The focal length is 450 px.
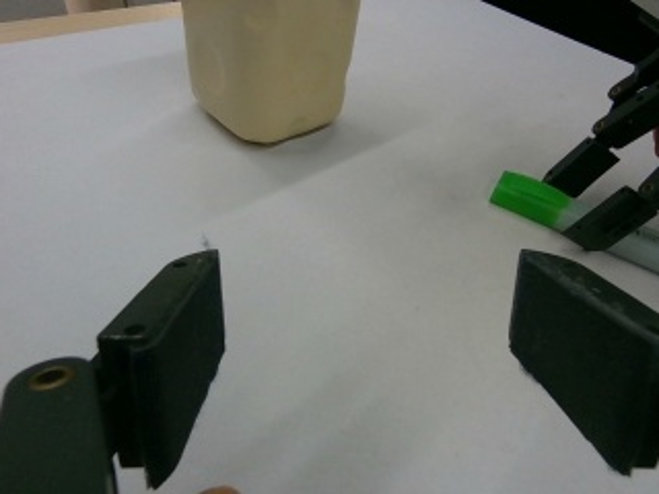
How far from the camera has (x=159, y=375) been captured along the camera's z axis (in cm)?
6.6

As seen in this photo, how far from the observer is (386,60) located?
0.409 metres

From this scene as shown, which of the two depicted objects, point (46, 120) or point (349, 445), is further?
point (46, 120)

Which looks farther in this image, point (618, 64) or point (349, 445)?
point (618, 64)

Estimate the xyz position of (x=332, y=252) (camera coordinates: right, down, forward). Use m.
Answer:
(0.002, 0.003, 0.230)

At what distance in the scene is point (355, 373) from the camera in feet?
0.600

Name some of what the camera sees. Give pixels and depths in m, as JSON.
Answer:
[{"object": "cup", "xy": [266, 62], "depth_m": 0.238}, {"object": "highlighter", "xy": [528, 192], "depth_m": 0.265}]

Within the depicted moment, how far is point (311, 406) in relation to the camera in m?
0.171

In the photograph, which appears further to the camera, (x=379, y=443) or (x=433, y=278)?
(x=433, y=278)

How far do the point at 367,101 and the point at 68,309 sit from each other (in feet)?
0.842

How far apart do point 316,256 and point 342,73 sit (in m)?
0.126

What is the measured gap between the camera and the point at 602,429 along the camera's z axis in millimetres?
77

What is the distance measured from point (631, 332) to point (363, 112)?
0.291 meters

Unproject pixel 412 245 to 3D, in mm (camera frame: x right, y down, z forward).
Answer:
(45, -1, 240)

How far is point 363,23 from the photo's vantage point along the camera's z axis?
46.9 cm

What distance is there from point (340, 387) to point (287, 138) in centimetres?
17.8

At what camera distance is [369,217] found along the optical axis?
253mm

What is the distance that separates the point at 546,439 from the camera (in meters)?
0.173
